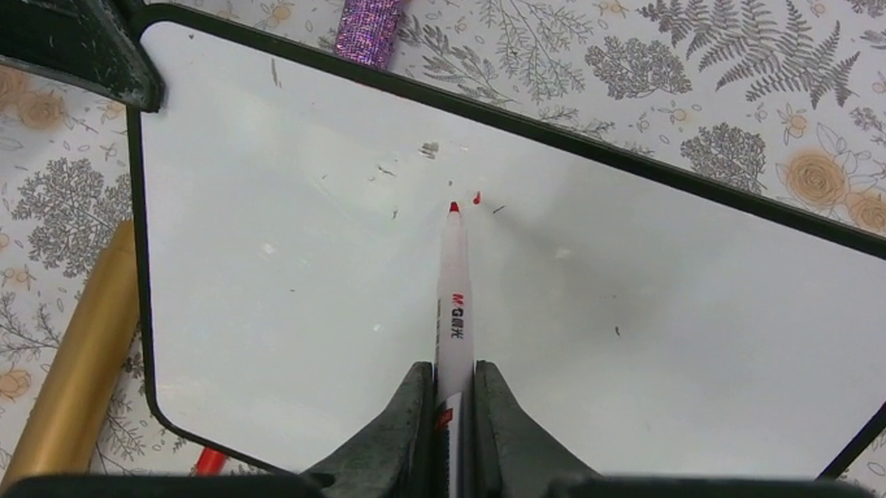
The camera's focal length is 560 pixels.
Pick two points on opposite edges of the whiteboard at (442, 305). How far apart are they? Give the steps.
Actual size ~ 29.1 cm
Endpoints: (137, 207), (865, 442)
Size in the image = sqrt((865 - 137)**2 + (442 - 207)**2) = 765 px
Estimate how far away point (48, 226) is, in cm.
35.8
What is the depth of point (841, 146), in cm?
37.4
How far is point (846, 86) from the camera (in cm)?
38.7
